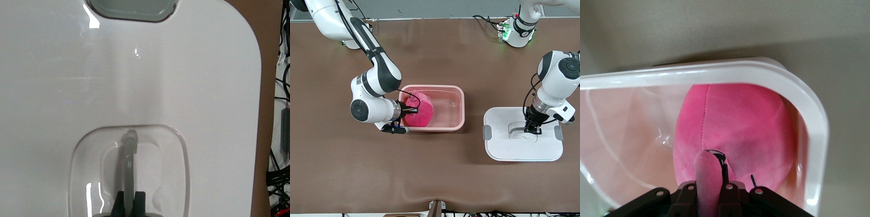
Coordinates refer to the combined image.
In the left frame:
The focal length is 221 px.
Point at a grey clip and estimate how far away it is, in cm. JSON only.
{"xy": [131, 4], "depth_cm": 15.2}
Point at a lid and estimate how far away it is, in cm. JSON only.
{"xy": [35, 92], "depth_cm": 15.1}
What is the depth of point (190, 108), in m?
0.179
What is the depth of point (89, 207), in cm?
17.4
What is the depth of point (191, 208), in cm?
19.3
